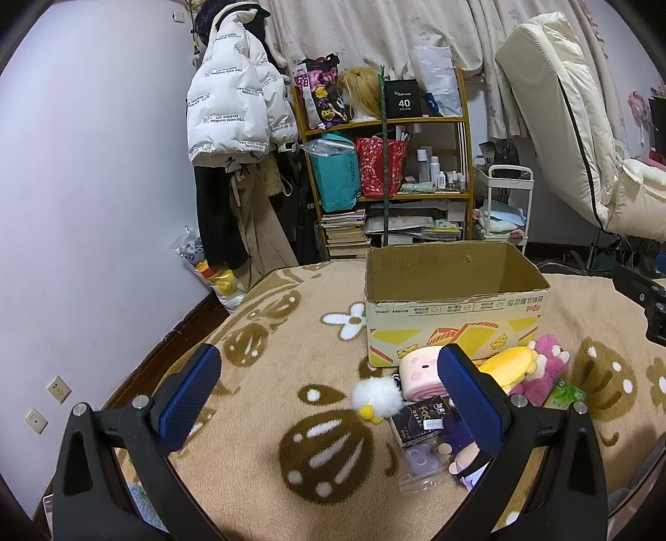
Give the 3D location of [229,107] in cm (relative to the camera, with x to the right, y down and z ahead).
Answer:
(-32.1, -53.1, 66.1)

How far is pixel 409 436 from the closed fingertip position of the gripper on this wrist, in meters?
0.18

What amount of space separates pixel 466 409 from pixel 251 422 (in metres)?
0.29

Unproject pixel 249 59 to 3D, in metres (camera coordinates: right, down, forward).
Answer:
(-0.301, -0.804, 0.692)

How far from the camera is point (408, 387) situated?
0.26 m

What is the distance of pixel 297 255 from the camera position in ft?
4.20

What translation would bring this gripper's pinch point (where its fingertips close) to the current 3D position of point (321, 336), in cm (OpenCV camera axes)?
(-1.2, 6.9, 26.7)

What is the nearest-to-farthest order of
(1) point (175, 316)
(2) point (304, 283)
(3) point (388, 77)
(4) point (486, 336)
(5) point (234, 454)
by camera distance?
(5) point (234, 454) → (4) point (486, 336) → (2) point (304, 283) → (3) point (388, 77) → (1) point (175, 316)

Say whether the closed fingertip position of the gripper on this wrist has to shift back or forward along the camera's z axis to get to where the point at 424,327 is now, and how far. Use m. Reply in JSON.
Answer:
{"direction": "forward", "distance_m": 0.146}

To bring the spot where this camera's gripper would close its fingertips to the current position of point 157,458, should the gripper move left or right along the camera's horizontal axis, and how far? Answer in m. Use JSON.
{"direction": "left", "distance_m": 0.042}

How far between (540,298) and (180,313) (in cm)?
134.6

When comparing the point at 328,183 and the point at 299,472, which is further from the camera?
the point at 328,183

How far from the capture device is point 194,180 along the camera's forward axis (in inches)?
43.69

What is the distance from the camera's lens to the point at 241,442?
25.3 cm

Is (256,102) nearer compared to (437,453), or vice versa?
(437,453)

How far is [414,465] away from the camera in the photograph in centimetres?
19.8

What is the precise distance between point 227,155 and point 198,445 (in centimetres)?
81.5

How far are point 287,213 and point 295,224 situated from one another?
72 millimetres

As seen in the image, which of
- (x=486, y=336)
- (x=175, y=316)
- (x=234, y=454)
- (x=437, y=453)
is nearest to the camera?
(x=437, y=453)

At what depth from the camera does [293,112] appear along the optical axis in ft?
2.92

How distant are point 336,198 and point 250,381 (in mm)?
859

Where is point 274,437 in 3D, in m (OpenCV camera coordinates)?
(-0.066, 0.199, 0.257)

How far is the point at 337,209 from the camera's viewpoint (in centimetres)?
107.1

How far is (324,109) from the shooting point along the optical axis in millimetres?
899

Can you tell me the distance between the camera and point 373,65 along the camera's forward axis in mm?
900

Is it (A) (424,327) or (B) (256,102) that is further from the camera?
(B) (256,102)

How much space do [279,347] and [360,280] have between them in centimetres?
22.1
